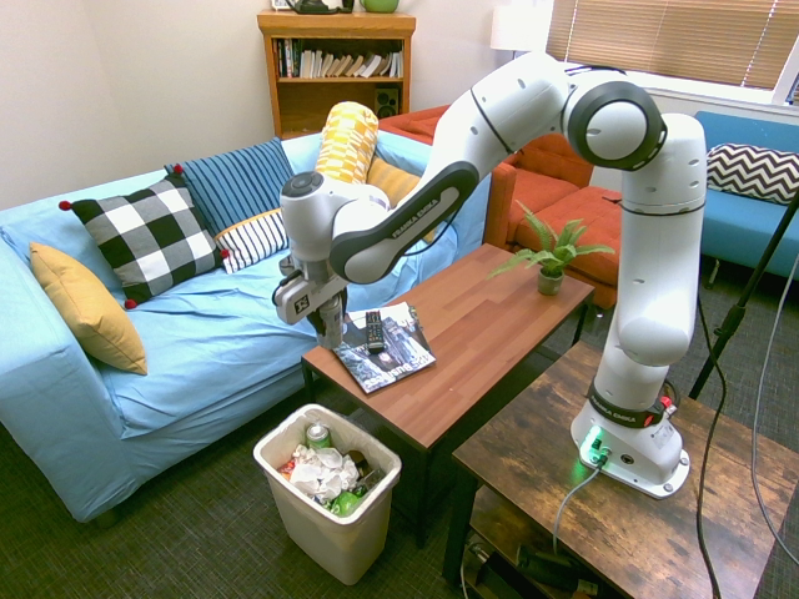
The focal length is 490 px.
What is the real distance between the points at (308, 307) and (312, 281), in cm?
5.7
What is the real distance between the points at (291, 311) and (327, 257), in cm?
12.2
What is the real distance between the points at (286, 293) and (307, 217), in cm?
15.4
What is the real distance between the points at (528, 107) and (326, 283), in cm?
46.4
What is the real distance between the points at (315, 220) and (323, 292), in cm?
18.5
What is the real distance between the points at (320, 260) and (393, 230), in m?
0.18
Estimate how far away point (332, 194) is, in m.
0.77
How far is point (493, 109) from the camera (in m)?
0.66
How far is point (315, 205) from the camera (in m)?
0.76
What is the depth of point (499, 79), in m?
0.66
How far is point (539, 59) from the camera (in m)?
0.65
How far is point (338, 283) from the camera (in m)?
0.95
